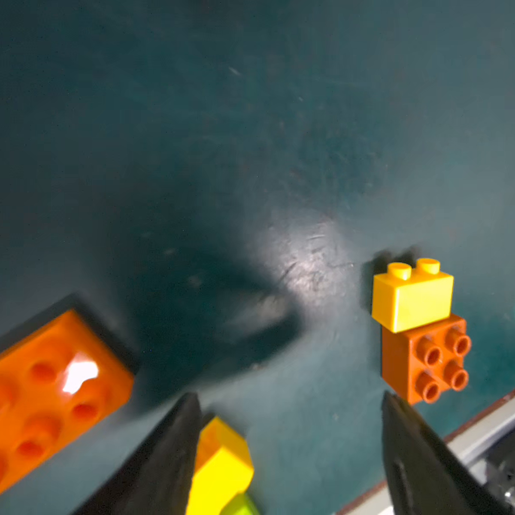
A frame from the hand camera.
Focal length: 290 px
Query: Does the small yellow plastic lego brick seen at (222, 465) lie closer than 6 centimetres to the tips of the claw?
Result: yes
